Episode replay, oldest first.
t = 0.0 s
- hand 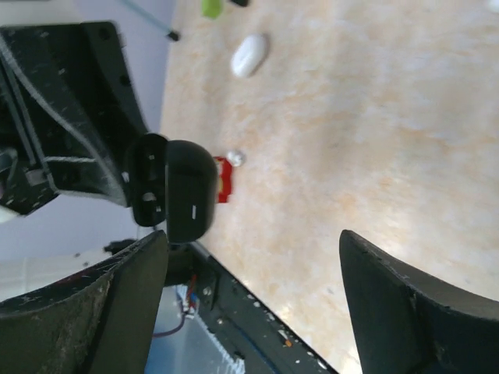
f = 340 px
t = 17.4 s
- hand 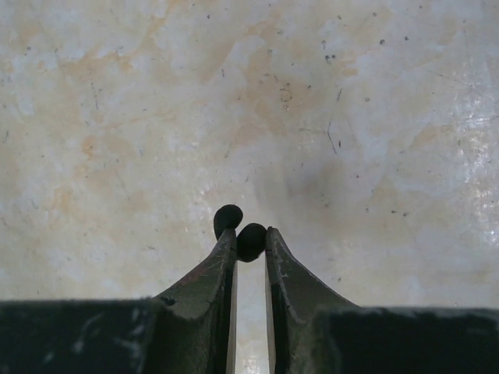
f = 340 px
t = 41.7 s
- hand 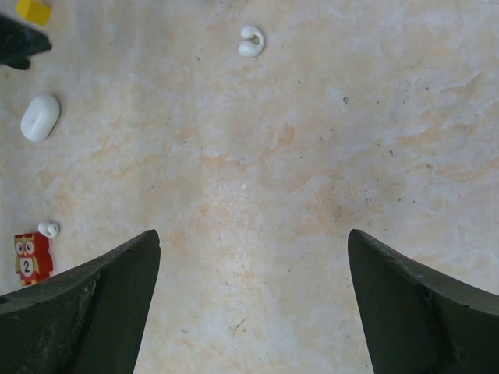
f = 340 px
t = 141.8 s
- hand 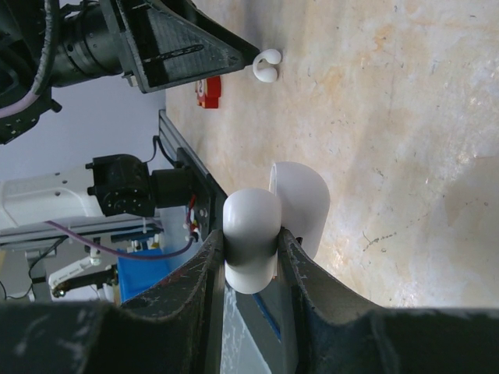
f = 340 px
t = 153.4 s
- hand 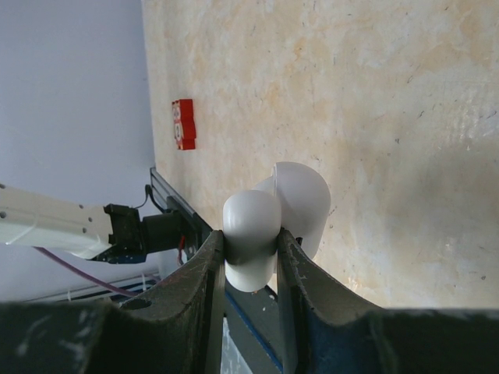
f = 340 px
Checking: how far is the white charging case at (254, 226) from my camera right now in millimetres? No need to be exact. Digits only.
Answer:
127
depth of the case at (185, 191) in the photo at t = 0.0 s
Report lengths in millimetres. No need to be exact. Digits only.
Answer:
171
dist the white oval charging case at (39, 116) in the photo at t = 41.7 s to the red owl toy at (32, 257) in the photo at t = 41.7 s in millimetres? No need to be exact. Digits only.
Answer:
185
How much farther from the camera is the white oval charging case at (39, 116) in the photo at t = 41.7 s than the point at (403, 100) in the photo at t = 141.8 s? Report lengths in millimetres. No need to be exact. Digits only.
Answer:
254
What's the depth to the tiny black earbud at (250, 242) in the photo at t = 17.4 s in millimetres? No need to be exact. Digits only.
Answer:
145
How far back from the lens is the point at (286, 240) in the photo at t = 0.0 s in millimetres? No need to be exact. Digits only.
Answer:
422
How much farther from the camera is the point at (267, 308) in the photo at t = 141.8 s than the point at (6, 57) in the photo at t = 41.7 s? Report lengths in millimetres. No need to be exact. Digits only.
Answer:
112
